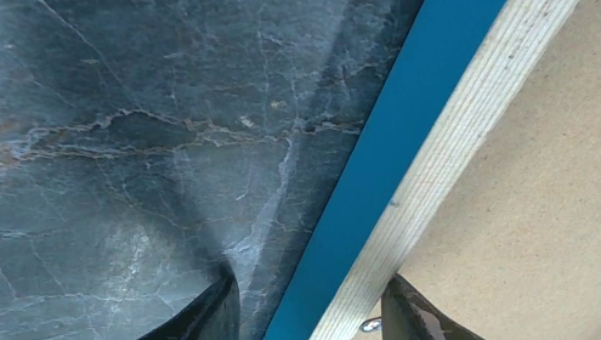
range the surface at (175,275) to the surface at (197,154): 41mm
lens-to-surface at (75,118) distance: 99mm
camera range to the surface at (363,227): 123mm
camera depth of the surface at (126,61): 94mm
measured depth of the surface at (197,154): 112mm
point-to-point distance the surface at (363,227)–the surface at (545,118): 51mm
the surface at (545,118) range from camera: 126mm
the surface at (342,275) range from camera: 130mm
